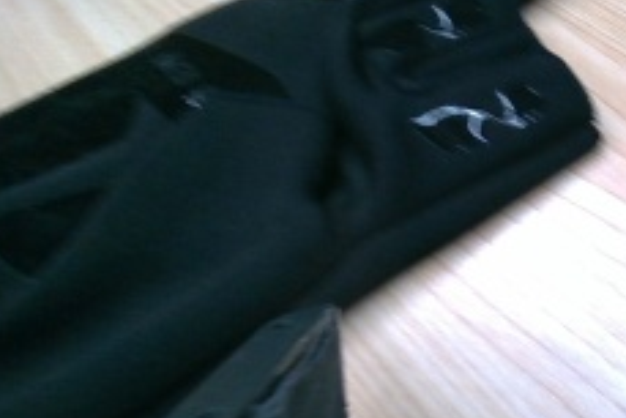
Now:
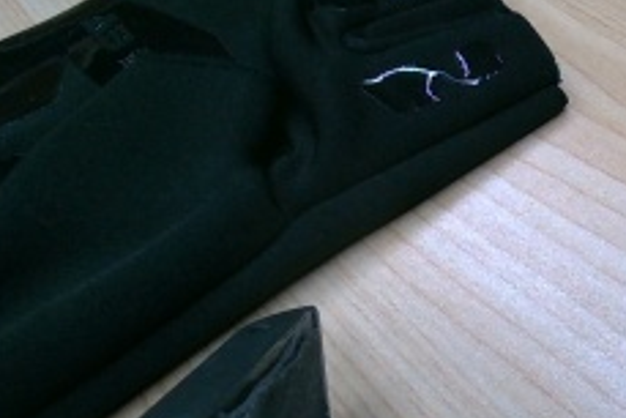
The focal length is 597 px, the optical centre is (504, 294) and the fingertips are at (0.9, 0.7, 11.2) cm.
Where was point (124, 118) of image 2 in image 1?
[195, 153]
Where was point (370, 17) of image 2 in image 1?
[419, 59]
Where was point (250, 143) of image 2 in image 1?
[310, 180]
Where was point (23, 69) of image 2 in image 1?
[100, 104]
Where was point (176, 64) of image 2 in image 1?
[240, 101]
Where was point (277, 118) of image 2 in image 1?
[333, 156]
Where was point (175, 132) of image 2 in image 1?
[241, 166]
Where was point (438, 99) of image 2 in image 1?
[481, 137]
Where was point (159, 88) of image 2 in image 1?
[226, 125]
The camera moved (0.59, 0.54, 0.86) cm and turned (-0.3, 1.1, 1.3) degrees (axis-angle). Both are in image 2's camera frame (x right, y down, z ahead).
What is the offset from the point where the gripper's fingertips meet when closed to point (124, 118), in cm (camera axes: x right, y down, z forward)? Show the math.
In image 1: (195, 153)
Lens distortion: small
Without the rotation = (195, 153) rotated by (0.3, -1.1, -1.3) degrees = (177, 155)
Disparity in x = 177 - 124 = 53 px
Pixels from centre = 177 - 504 = -327 px
Depth = (focal length * move right - pixels from centre * move ahead) / disparity = (597 * 0.59 - (-327) * 0.86) / 53 = (352.23 - (-281.22)) / 53 = 633.45 / 53 = 12.0 cm
Right of the camera = (x - centre x) * depth / focal length = (124 - 504) * 12.0 / 597 = -7.6 cm
Down from the camera = (y - centre y) * depth / focal length = (118 - 294) * 12.0 / 597 = -3.5 cm
From the fingertips = (right, down, depth) - fingertips = (-7.6, -3.5, 12.0) - (0.9, 0.7, 11.2) = (-8.5, -4.2, 0.8) cm
Would closing now pinch that exact spot? no
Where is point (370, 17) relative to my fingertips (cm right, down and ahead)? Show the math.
In image 1: (419, 59)
Lens distortion: small
Without the rotation = (419, 59) rotated by (0.3, -1.1, -1.3) degrees = (402, 57)
Disparity in y = 57 - 17 = 40 px
Pixels from centre = 57 - 294 = -237 px
Depth = (focal length * move down - pixels from centre * move ahead) / disparity = (597 * 0.54 - (-237) * 0.86) / 40 = (322.38 - (-203.82)) / 40 = 526.2 / 40 = 13.2 cm
Right of the camera = (x - centre x) * depth / focal length = (370 - 504) * 13.2 / 597 = -3.0 cm
Down from the camera = (y - centre y) * depth / focal length = (17 - 294) * 13.2 / 597 = -6.1 cm
From the fingertips = (right, down, depth) - fingertips = (-3.0, -6.1, 13.2) - (0.9, 0.7, 11.2) = (-3.9, -6.8, 2.0) cm
Would closing now pinch that exact spot? no
